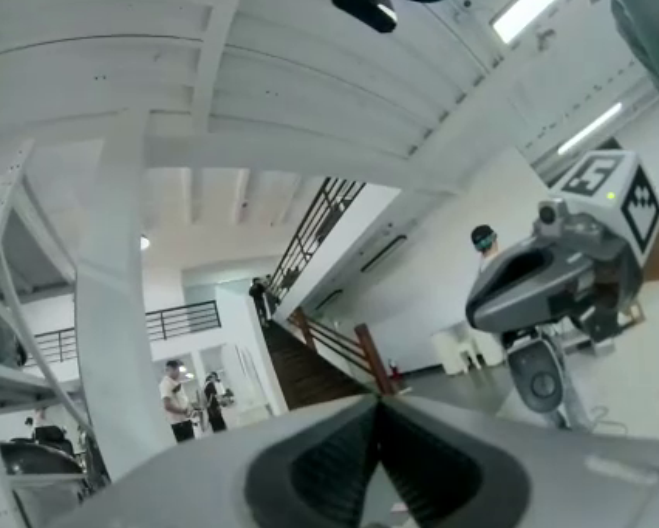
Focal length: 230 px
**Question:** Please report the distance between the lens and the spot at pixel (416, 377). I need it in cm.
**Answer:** About 325.7 cm.

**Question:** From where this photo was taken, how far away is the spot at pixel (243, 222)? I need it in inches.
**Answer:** About 224.8 in.

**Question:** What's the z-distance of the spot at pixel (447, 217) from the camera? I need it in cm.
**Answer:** About 300.3 cm.

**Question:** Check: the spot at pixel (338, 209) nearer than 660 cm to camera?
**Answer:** Yes.

